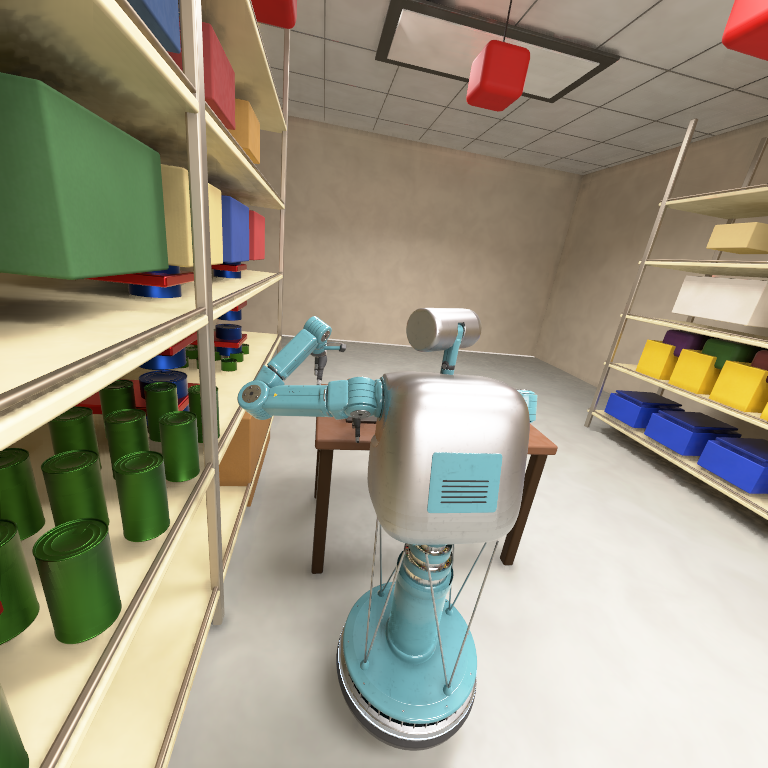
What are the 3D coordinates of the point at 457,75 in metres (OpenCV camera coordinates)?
(0.705, -2.961, 3.346)

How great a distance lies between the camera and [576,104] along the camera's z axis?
12.184 ft

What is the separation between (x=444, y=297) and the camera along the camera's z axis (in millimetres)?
6384

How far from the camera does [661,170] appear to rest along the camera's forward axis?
15.130ft

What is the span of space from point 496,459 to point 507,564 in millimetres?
1329

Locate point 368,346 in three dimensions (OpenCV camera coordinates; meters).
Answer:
(-0.272, -0.658, 6.114)

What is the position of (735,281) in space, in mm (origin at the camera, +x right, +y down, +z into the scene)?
(2648, -772, 2626)

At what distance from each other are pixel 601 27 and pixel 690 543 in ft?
12.073

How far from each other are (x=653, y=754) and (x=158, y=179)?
90.53 inches

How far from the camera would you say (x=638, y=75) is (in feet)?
10.117

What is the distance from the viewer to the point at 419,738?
0.972 m

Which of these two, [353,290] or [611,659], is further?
[353,290]

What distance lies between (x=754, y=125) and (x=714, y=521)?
13.559 ft

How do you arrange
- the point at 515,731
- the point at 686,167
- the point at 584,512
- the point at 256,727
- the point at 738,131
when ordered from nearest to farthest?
the point at 256,727 < the point at 515,731 < the point at 584,512 < the point at 738,131 < the point at 686,167

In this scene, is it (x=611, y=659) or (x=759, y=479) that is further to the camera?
(x=759, y=479)

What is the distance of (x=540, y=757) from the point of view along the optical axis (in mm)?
1124

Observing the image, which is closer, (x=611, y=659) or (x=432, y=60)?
(x=611, y=659)

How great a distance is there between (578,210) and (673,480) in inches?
198.74

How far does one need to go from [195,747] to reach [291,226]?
5871mm

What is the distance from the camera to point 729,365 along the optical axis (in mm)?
2631

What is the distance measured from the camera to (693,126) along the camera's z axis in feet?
9.472

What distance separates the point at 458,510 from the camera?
83.1 cm

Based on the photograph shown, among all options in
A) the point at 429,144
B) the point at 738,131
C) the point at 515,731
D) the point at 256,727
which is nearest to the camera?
the point at 256,727
